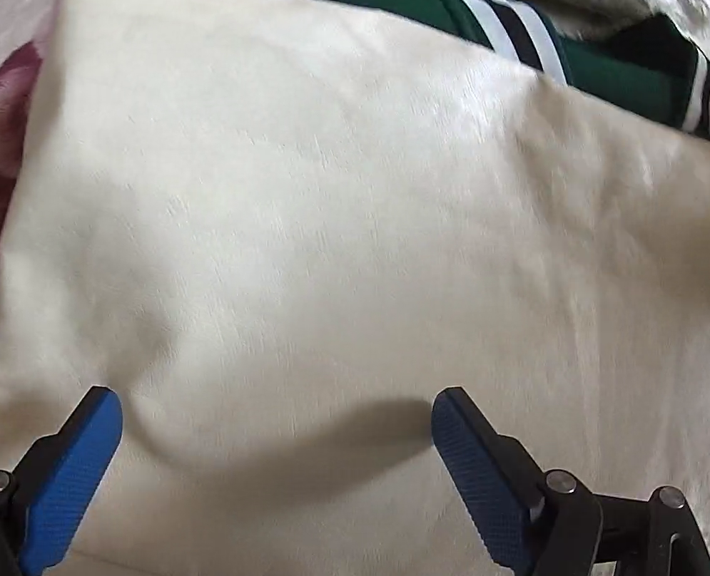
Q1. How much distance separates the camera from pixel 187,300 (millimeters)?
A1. 122 mm

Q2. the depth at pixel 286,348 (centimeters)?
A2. 12.7 cm

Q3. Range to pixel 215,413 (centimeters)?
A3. 11.8 cm

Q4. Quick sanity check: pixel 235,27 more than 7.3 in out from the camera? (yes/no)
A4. no

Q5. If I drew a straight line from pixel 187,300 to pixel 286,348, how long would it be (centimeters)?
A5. 3.3 cm

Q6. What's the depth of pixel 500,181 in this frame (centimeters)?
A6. 15.7 cm

